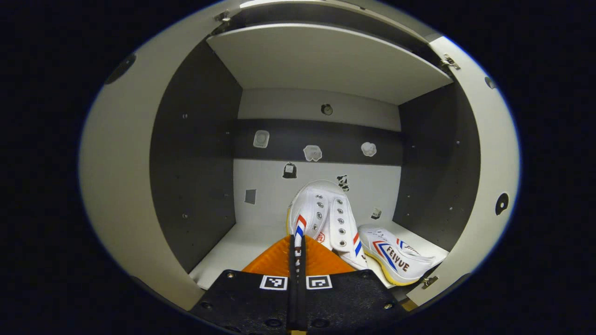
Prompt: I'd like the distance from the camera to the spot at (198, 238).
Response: 180 mm

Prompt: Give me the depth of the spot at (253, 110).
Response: 329 mm

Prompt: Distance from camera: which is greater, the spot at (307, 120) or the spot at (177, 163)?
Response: the spot at (307, 120)

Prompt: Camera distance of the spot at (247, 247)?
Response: 258 mm

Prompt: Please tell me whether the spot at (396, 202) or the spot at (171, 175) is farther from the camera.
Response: the spot at (396, 202)

